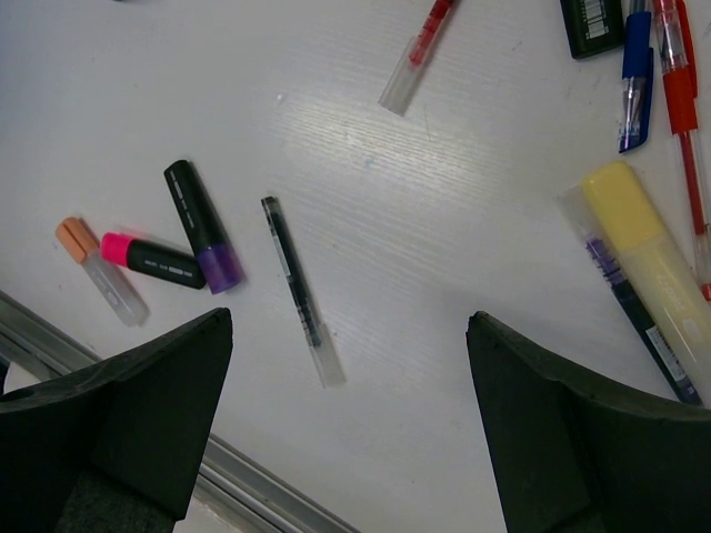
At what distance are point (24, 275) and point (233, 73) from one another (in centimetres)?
32.9

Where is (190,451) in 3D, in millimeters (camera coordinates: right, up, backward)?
(-47, -51, -116)

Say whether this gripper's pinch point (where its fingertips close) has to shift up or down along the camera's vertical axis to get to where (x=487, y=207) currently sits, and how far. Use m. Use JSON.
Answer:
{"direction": "up", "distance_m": 0.052}

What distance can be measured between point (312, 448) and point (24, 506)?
284 mm

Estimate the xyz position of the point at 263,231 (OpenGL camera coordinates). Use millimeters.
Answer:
(-74, 23, -319)

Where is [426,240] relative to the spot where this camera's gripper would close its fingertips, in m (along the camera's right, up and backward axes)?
(0.043, 0.033, -0.122)

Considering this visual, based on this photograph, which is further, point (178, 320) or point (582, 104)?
point (178, 320)

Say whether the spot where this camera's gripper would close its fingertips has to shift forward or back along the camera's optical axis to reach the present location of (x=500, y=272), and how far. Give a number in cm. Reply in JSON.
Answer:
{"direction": "forward", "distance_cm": 10.7}

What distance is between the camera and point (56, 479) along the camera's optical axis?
0.219 ft

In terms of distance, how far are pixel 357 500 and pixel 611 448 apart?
0.300 meters

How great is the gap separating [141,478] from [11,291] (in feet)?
1.631

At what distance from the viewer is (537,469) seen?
0.089 meters

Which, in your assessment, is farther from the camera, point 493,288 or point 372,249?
point 372,249

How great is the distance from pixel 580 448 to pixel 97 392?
0.277 ft

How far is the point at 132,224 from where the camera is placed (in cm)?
37.3

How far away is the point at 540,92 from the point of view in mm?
235

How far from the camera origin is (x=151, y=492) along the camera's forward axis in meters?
0.096

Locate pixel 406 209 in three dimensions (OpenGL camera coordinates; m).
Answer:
(0.025, 0.034, -0.274)

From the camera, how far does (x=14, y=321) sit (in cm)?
46.6

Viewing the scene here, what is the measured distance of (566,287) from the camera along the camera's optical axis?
24.3 centimetres

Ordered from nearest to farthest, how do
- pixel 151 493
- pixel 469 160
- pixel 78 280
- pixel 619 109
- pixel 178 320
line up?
pixel 151 493
pixel 619 109
pixel 469 160
pixel 178 320
pixel 78 280

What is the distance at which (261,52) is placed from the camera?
300 millimetres

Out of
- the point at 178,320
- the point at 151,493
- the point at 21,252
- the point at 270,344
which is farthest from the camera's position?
the point at 21,252

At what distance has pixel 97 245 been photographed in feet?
1.285

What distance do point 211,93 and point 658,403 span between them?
33.3cm

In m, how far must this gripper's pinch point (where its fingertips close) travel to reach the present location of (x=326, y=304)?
0.159

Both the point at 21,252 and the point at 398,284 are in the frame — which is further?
the point at 21,252
